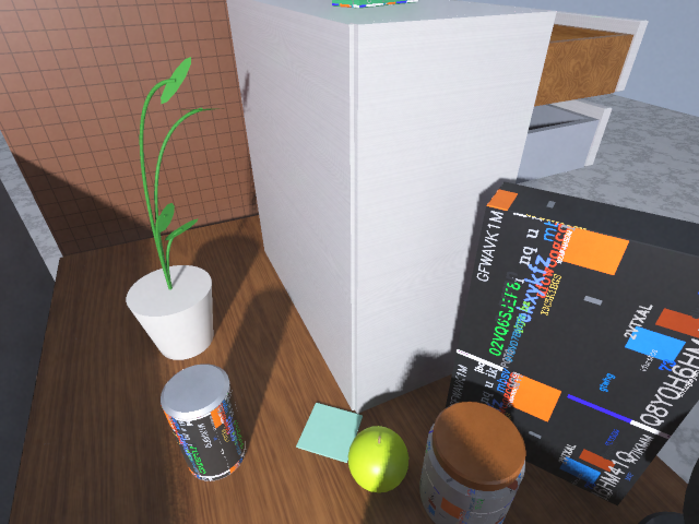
From the camera's point of view, which is nearer: the tile at (330,431) or the spot at pixel (180,272)? Answer: the tile at (330,431)
Can you tell how far the jar at (471,465) is from the camera (cm)? Roughly is fine. Answer: 36 cm
Say the depth of the box at (582,332). Answer in cm. Roughly is fine. Answer: 36 cm
How far back from the lens is the can at (204,420) (cm)? Roughly is fine. Answer: 40 cm
Is the spot at pixel (477,489) nearer than 20 cm to the camera or not? Answer: no
Determine the distance from the tile at (330,431) to the box at (582,332). Answer in cm. Roughly is fine. Answer: 30 cm
Distance of the spot at pixel (676,466) from the lens (cm)? Roughly is fine. Answer: 127 cm
closest to cam between the spot at pixel (532,466) and the spot at pixel (419,20)? Answer: the spot at pixel (419,20)
